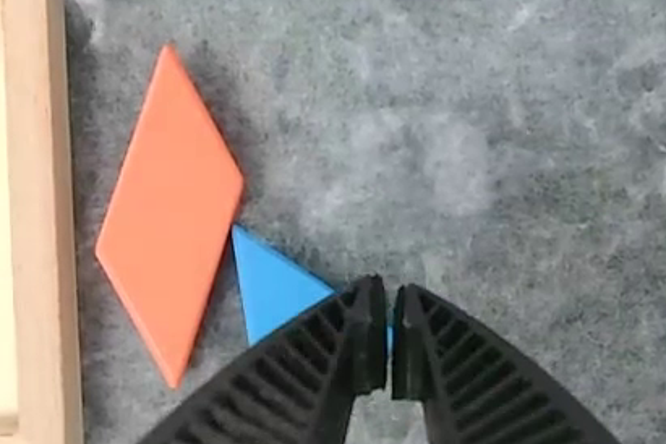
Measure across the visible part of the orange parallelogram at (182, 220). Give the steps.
True size ≈ 2.6 cm
Edges: (110, 197), (227, 235)
Apparent size = √((227 - 110)² + (235 - 197)²) = 123 px
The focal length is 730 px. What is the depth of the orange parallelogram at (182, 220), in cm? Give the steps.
Distance from the camera = focal length × true size / apparent size = 730 × 2.6 / 123 = 15.4 cm
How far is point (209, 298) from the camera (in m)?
0.166
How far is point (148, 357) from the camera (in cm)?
16.6
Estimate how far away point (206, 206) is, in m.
0.162
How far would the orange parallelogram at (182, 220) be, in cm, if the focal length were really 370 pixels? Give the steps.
Distance from the camera = focal length × true size / apparent size = 370 × 2.6 / 123 = 7.8 cm
